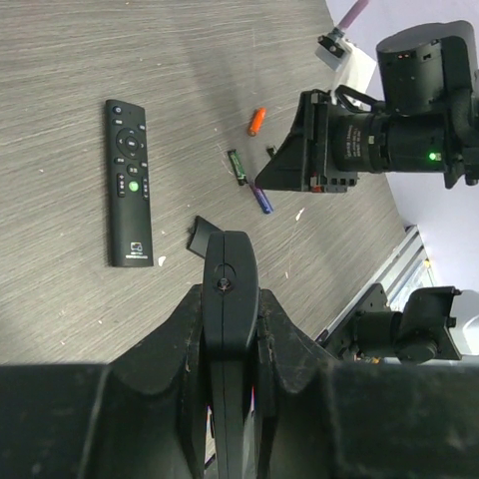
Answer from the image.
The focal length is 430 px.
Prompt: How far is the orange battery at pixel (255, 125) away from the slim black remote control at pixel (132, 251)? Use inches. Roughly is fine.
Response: 10

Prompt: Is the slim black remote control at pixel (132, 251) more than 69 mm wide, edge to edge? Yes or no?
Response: no

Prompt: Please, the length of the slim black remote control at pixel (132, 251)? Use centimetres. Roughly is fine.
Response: 15

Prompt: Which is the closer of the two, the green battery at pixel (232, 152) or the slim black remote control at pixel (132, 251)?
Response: slim black remote control

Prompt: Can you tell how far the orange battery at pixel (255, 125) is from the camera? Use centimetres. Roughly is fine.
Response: 53

